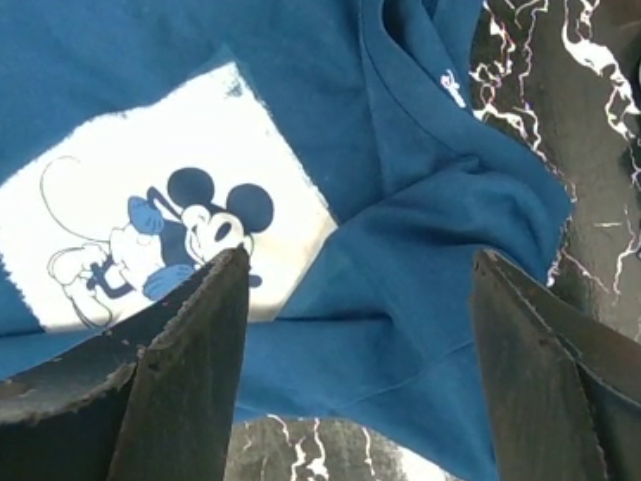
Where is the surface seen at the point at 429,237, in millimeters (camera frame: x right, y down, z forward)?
(55, -2, 341)

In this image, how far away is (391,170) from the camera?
35.7 centimetres

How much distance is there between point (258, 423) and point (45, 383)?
0.324 m

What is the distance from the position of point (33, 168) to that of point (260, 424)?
190 mm

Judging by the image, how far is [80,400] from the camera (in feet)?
0.243

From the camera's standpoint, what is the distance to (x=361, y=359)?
0.356 m

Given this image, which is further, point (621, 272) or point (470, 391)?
point (621, 272)

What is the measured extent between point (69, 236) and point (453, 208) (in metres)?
0.211

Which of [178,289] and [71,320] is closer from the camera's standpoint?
[178,289]

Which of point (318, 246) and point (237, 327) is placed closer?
point (237, 327)

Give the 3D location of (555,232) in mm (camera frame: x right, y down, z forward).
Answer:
(126, -4, 357)

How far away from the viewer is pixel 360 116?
1.199ft

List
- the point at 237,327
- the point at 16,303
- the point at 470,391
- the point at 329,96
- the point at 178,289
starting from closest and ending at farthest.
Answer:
the point at 178,289 < the point at 237,327 < the point at 470,391 < the point at 329,96 < the point at 16,303

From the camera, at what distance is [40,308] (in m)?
0.391

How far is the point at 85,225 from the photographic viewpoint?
384 mm

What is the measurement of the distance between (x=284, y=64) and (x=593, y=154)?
178mm

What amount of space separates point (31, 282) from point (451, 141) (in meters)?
0.244

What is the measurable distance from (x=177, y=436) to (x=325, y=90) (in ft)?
0.947

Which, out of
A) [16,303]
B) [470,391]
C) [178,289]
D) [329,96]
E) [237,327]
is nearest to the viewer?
[178,289]

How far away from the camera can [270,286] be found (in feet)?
1.242

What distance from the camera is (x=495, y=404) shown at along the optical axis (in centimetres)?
12.6

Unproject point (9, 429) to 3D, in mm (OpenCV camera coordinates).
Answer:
(-24, 14, 54)

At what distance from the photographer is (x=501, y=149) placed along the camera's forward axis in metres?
0.350
